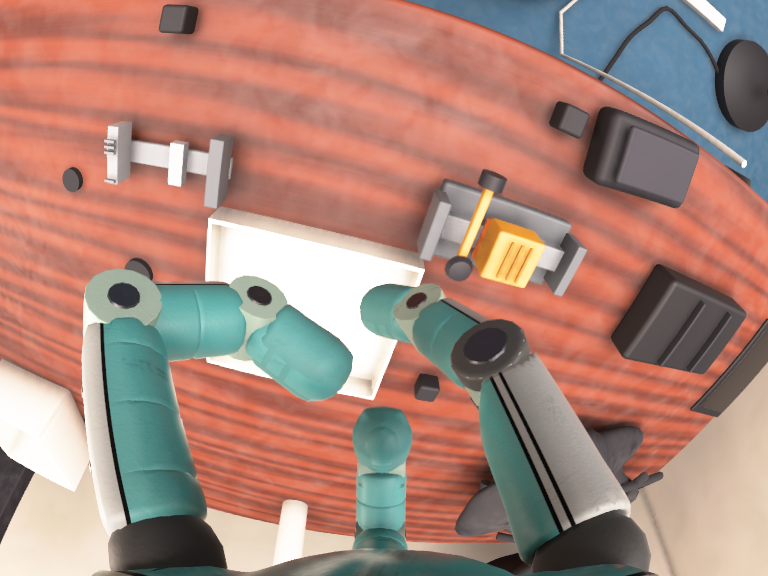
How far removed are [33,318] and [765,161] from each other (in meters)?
2.369

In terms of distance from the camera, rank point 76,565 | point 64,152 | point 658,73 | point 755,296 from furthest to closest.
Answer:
point 658,73 → point 76,565 → point 755,296 → point 64,152

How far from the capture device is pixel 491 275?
13.79 inches

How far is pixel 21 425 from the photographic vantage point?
1.479 ft

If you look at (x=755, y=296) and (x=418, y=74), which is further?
(x=755, y=296)

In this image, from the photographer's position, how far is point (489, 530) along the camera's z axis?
1.896ft

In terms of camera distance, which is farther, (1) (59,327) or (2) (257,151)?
(1) (59,327)

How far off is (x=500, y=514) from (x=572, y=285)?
16.01 inches

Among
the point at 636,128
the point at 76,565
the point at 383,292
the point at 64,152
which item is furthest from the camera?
the point at 76,565

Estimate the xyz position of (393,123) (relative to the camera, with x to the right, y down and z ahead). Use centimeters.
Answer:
(0.9, -15.3, 33.8)

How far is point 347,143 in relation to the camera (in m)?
0.348

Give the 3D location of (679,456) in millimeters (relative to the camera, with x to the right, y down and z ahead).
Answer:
(1436, 819, 1367)

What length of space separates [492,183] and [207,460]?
70.5 cm

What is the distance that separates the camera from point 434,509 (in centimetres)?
75.0

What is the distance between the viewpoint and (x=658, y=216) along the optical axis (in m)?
0.381

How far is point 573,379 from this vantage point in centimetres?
52.6

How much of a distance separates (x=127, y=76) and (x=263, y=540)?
125.9 cm

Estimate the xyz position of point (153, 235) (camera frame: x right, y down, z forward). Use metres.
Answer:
(-0.271, -0.062, 0.396)

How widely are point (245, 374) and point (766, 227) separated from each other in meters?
0.820

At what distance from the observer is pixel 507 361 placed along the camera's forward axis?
0.076m

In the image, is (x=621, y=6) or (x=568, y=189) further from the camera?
(x=621, y=6)

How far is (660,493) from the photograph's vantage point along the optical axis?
1.392 metres

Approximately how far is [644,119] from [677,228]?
0.156 metres
